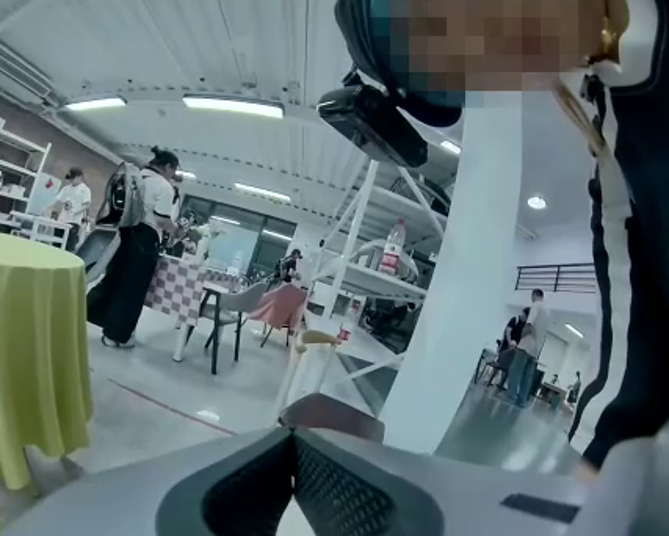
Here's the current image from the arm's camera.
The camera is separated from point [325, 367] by 0.96 meters.
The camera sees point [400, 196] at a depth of 1.28 meters.
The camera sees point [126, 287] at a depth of 1.27 meters.
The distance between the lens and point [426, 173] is 1.67 meters.
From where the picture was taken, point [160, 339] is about 1.68 meters away.
